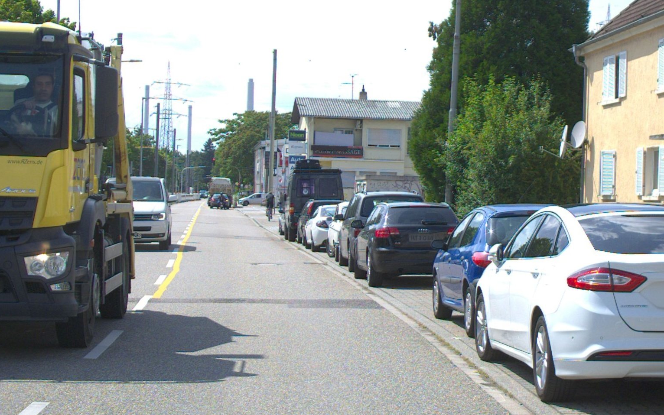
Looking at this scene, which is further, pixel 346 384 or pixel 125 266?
pixel 125 266

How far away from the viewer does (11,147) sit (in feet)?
45.6

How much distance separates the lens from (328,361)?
544 inches

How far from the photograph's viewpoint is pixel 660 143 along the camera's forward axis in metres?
40.9

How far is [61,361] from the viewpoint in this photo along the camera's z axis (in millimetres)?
13505

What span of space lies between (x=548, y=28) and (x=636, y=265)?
5002 cm

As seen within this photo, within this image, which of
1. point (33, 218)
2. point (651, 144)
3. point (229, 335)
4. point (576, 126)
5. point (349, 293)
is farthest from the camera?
point (576, 126)

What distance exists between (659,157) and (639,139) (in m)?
2.18

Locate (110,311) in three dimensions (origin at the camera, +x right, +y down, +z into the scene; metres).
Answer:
(-2.27, 1.06, 15.28)

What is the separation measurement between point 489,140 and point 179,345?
36.9m

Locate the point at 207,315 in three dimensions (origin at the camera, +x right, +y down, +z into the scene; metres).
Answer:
(-1.58, 1.36, 18.84)

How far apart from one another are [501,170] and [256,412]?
135 feet

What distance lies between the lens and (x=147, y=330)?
16.7m

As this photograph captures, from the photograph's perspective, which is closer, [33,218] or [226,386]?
[226,386]

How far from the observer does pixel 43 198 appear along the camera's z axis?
45.7ft

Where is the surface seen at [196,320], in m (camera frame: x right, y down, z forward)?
(-1.64, 1.37, 18.11)

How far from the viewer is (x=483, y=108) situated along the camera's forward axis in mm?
55544

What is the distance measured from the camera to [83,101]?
1438cm

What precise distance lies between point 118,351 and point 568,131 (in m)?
37.8

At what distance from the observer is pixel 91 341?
15.1 metres

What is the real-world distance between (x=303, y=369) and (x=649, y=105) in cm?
3051

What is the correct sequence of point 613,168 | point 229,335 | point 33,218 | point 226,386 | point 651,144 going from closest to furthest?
point 226,386 → point 33,218 → point 229,335 → point 651,144 → point 613,168

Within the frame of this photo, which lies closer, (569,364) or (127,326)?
(569,364)
